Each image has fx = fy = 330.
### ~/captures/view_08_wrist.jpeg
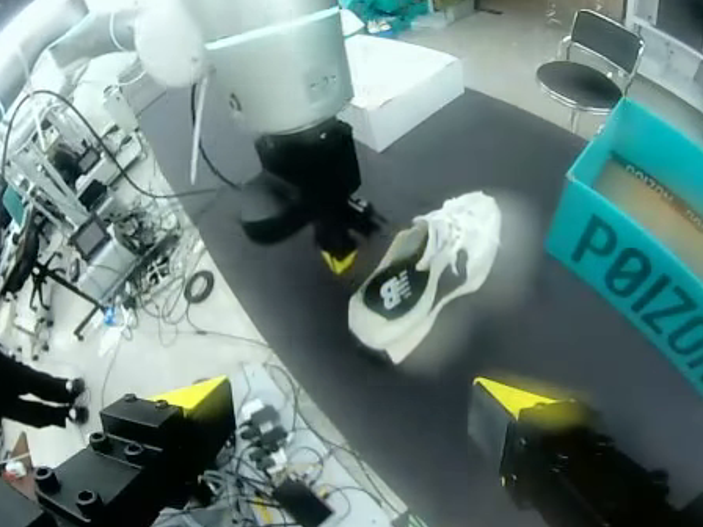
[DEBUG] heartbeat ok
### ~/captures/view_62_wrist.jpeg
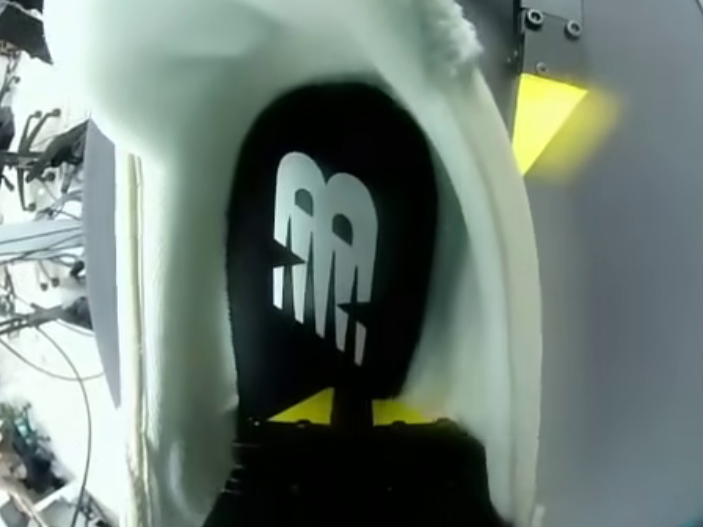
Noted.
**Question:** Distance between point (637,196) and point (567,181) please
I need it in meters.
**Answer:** 0.04 m

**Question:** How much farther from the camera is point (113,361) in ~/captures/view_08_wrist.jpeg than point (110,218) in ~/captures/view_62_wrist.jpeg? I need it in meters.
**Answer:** 1.40 m

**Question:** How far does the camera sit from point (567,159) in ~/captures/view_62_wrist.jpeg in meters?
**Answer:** 0.10 m

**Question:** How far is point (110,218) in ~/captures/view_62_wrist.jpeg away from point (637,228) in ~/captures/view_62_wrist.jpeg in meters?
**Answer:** 0.27 m

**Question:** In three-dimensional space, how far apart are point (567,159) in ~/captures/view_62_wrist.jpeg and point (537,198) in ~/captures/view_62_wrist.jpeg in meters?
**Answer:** 0.02 m

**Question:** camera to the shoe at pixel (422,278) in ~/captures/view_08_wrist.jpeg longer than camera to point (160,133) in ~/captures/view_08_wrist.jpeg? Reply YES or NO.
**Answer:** NO

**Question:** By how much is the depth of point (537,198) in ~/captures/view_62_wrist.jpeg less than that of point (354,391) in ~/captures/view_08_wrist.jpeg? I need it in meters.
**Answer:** 0.32 m

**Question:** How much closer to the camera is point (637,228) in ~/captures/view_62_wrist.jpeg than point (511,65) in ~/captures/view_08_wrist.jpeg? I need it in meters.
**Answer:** 1.86 m

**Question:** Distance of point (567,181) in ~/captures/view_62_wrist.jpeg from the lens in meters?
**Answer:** 0.10 m

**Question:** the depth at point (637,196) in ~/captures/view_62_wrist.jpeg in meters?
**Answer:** 0.09 m

